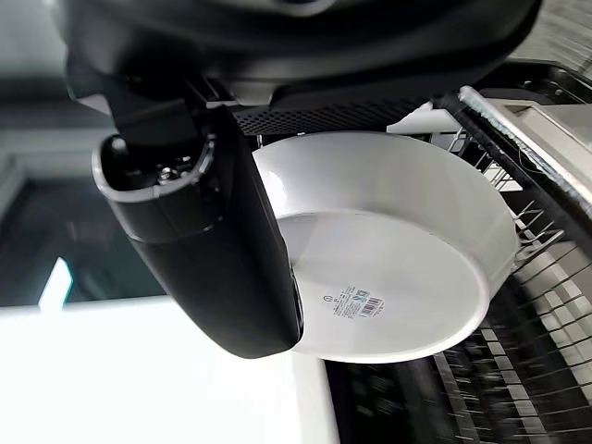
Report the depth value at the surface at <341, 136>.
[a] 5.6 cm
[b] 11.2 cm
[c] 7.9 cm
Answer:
[b]
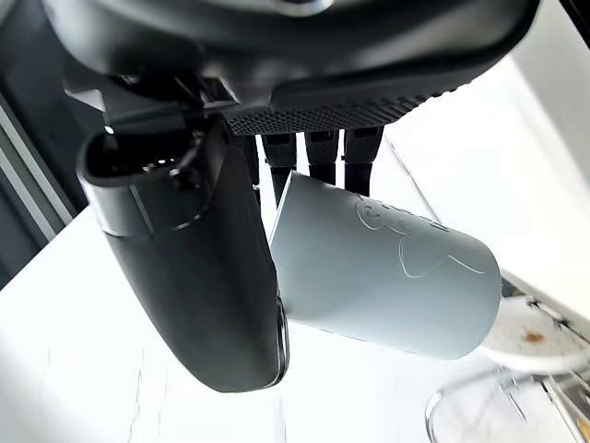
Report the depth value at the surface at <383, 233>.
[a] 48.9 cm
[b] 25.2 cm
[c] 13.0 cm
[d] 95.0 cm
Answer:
[c]
